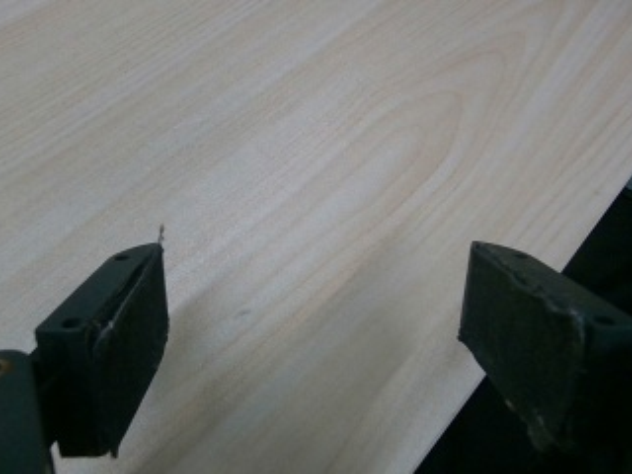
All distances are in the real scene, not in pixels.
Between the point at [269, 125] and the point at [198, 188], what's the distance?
about 1.3 in

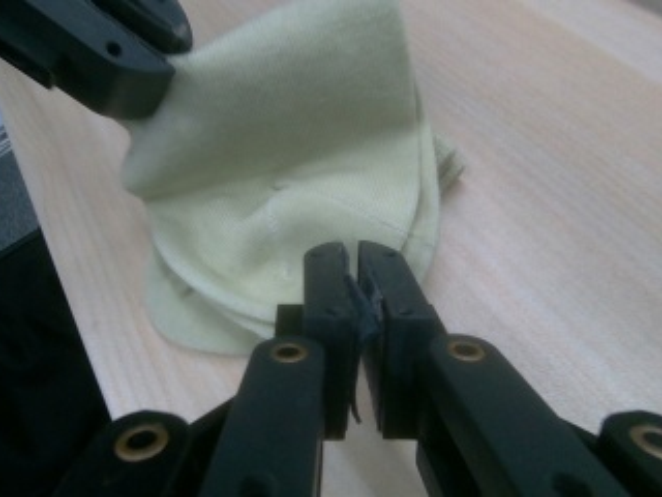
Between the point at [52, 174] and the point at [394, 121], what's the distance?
about 5.5 in

